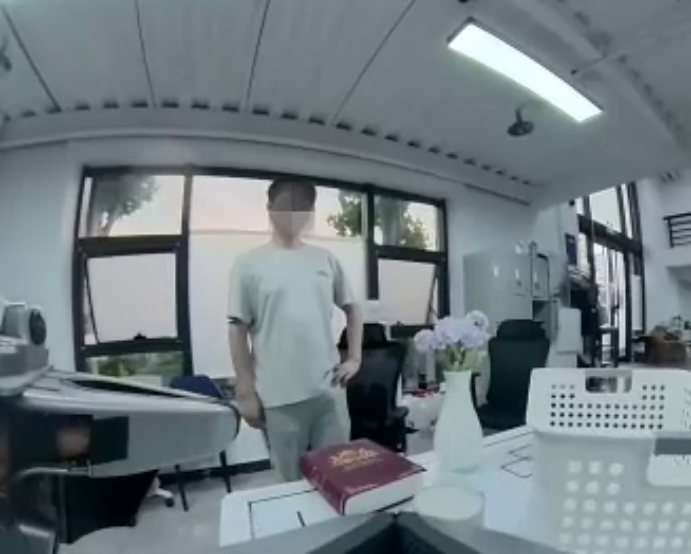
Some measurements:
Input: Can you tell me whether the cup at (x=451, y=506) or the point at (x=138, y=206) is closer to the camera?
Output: the cup at (x=451, y=506)
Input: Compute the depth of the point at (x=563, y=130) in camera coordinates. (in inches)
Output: 100.0 inches
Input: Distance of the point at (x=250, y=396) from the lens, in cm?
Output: 124.2 centimeters
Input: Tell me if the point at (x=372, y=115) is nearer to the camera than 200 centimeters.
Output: no
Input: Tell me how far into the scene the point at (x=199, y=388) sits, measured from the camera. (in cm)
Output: 220.6 centimeters
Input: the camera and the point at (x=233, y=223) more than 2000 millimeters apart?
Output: yes
